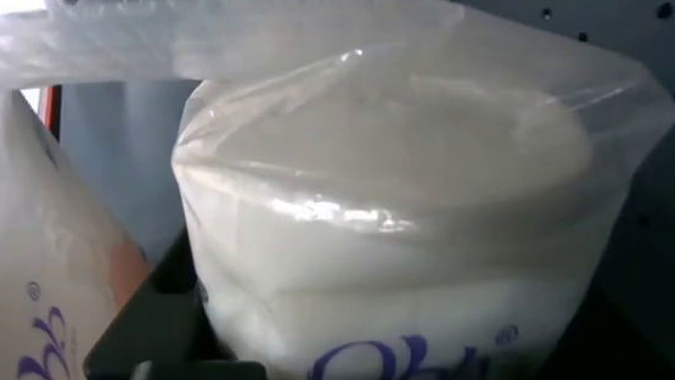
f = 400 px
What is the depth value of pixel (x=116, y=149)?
It's roughly 34 cm from the lens.

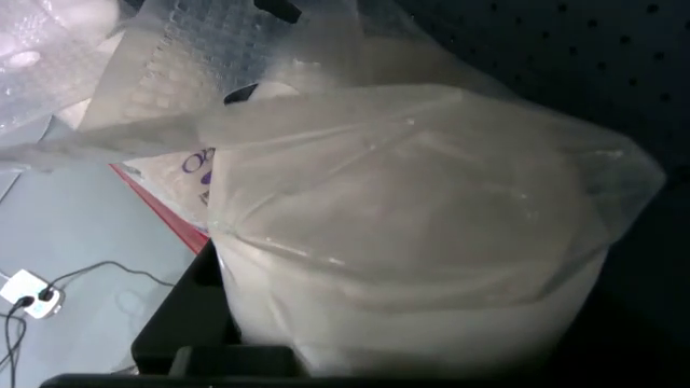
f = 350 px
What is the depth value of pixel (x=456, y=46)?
It's roughly 34 cm from the lens.

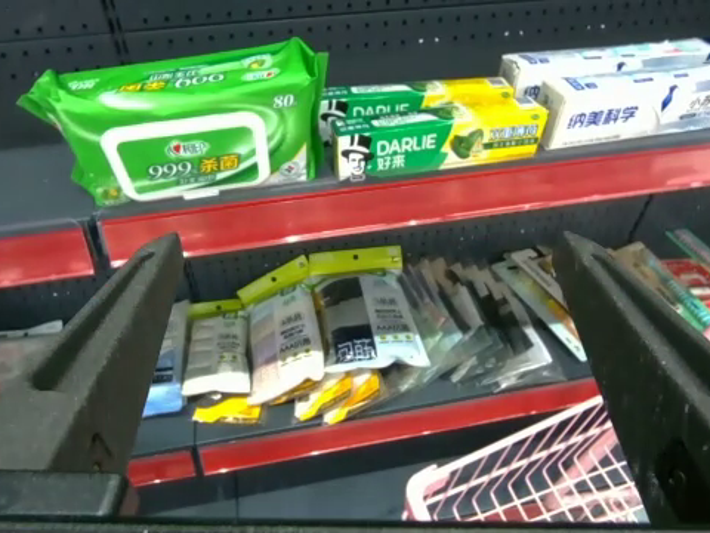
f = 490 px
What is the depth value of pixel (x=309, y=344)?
It's roughly 79 cm from the lens.

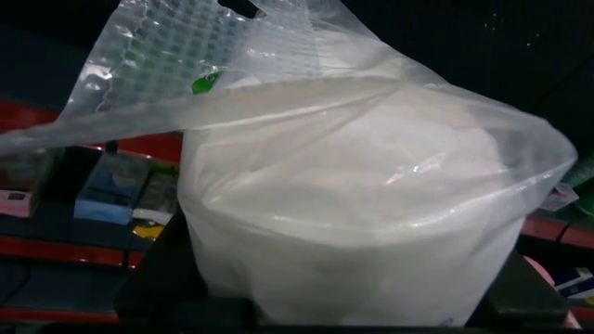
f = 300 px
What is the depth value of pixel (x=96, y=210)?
It's roughly 73 cm from the lens.

